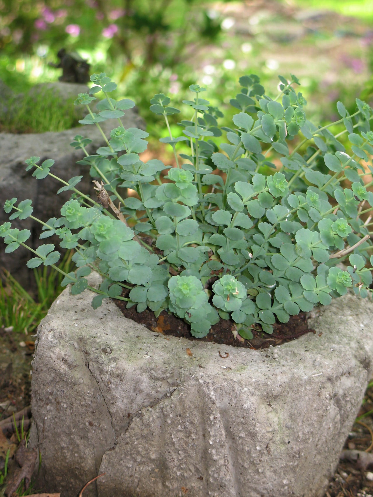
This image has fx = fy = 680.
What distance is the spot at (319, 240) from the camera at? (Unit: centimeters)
79.3
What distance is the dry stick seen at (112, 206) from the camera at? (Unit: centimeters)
83.5
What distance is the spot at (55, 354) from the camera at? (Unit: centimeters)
81.3
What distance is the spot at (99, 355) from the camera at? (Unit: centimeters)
79.7
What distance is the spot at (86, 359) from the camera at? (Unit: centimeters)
80.8
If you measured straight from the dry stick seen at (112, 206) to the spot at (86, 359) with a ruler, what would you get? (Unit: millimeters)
188
